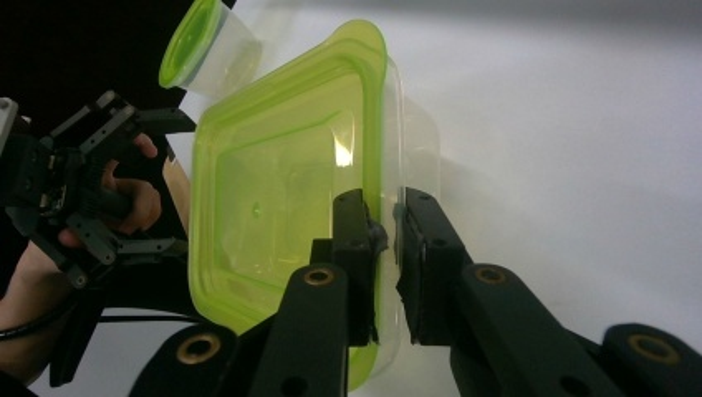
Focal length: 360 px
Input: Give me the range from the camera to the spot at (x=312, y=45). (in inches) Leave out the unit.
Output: 11.5
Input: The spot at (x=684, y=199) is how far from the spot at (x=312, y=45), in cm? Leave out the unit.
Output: 25.9
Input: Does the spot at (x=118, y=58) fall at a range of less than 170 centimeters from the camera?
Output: Yes.
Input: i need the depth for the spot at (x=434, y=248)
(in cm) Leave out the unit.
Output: 7.4
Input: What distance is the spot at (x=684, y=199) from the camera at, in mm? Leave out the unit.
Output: 109
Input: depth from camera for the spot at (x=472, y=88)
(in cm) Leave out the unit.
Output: 17.4
